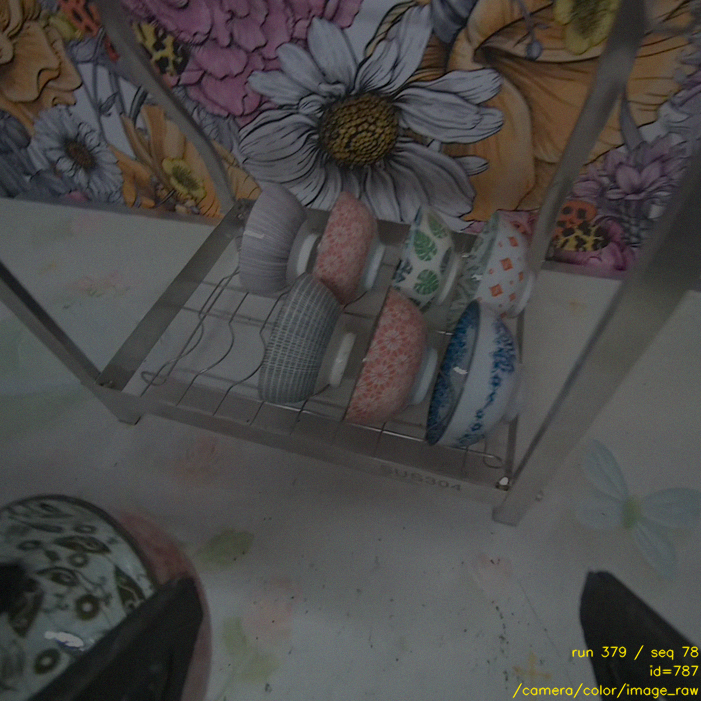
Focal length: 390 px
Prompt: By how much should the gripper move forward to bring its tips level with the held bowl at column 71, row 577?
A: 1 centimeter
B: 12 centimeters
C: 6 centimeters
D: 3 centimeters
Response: C

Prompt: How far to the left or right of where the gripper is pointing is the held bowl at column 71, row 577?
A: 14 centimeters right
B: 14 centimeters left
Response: B

